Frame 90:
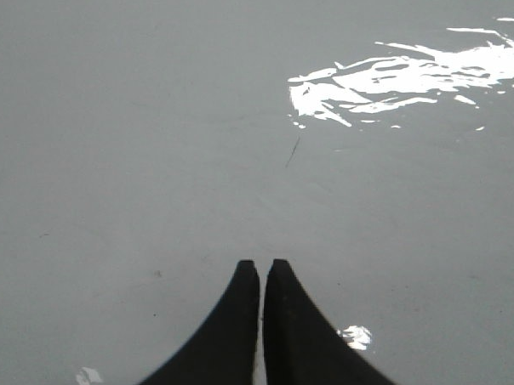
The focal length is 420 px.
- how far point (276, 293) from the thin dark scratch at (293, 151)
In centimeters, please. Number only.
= 11.1
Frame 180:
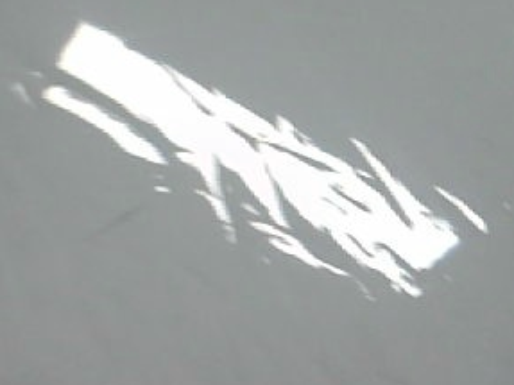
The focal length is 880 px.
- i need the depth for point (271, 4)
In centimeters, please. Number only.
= 23.8
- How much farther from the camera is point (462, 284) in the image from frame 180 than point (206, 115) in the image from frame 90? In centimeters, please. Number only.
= 3.8
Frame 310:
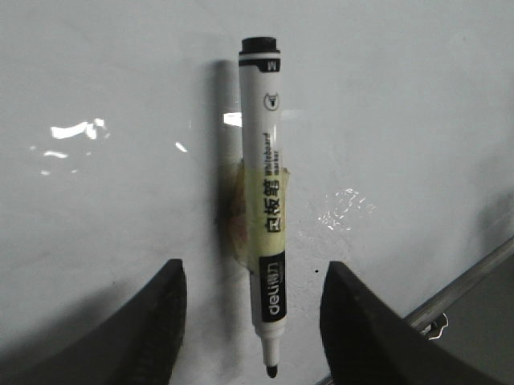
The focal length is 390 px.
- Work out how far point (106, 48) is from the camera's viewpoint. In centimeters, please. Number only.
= 12.2
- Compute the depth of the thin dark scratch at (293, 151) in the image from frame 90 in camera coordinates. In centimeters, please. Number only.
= 19.8
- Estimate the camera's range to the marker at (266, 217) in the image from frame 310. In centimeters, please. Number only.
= 14.9
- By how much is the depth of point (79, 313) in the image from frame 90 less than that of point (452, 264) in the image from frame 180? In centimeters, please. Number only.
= 5.5
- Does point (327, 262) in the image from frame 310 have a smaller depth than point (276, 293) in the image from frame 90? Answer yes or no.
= no
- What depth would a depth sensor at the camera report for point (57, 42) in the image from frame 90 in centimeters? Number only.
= 23.0
